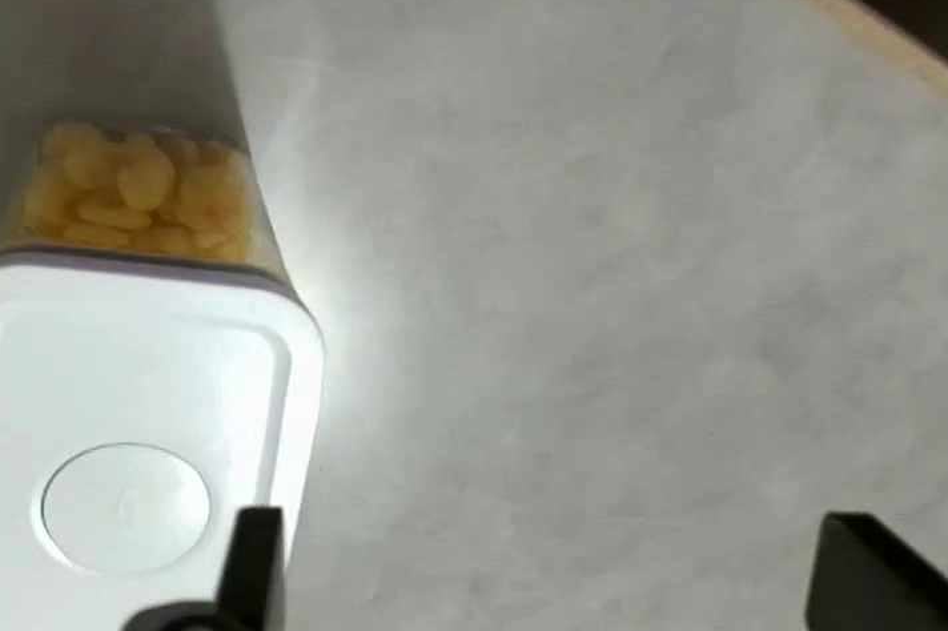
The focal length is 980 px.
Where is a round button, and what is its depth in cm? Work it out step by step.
Location: (127, 509)
Edge pixels: (41, 509), (208, 509)
Size in the image = 208 - 41 = 167 px
True size: about 4.9 cm
Distance from the camera = focal length * true size / size in the image = 980 * 4.9 / 167 = 28.8 cm
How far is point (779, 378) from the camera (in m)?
0.528
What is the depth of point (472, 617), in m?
0.584
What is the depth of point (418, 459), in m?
0.513
